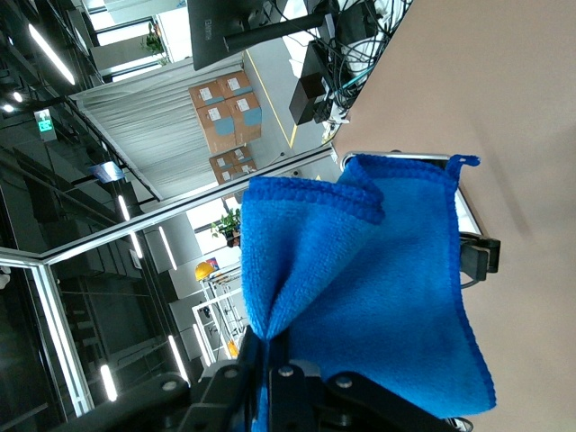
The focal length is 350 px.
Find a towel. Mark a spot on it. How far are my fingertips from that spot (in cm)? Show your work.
Where the fingertips would meet: at (267, 344), depth: about 16.4 cm
Towel: at (369, 298), depth: about 16.0 cm
Ahead = object depth - fingertip depth = 16.0 - 16.4 = -0.4 cm
Right of the fingertips: about 4.7 cm
Down from the fingertips: about -2.3 cm
Distance = sqrt(ahead^2 + right^2 + down^2) = sqrt((-0.4)^2 + 4.7^2 + (-2.3)^2) = 5.2 cm
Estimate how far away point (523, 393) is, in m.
0.836
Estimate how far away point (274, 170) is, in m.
1.332
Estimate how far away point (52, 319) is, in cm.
117.5
